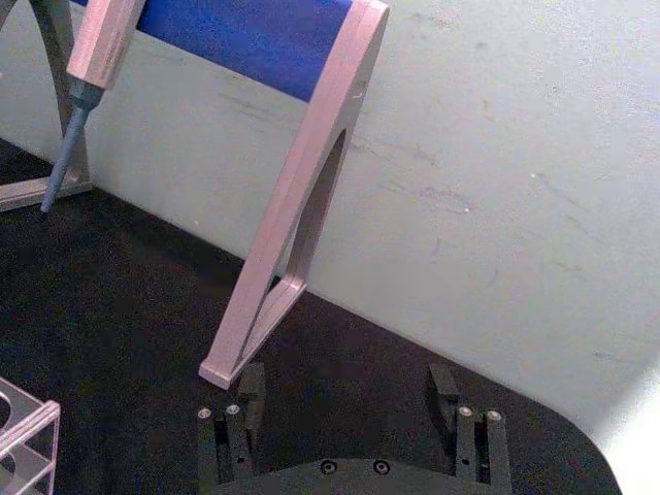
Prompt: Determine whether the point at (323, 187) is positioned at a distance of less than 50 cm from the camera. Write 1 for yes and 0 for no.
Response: 1

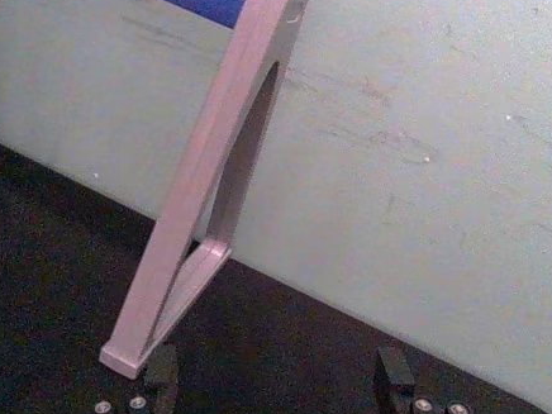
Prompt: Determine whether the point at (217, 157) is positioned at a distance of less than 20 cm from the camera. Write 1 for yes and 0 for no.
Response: 0

